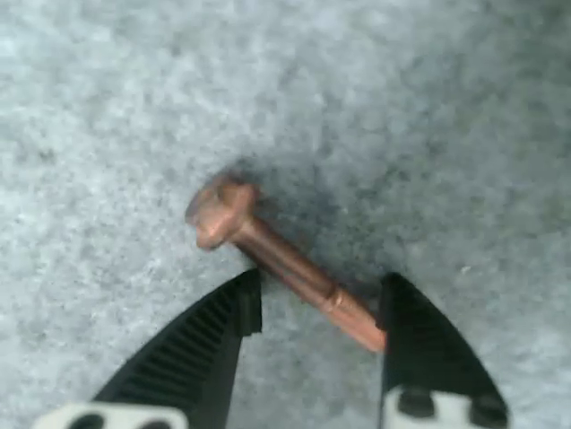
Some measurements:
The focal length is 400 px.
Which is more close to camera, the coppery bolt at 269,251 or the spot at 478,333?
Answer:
The coppery bolt at 269,251
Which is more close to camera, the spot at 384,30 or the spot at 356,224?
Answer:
The spot at 384,30
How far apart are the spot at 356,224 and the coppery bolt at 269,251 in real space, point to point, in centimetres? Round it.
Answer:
3 cm
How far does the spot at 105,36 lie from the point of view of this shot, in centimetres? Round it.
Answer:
9 cm
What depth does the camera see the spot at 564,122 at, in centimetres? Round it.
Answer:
10 cm
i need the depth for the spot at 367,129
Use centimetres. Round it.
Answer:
10 cm
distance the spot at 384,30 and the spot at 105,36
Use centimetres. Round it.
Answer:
6 cm
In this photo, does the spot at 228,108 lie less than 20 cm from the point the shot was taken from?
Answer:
Yes
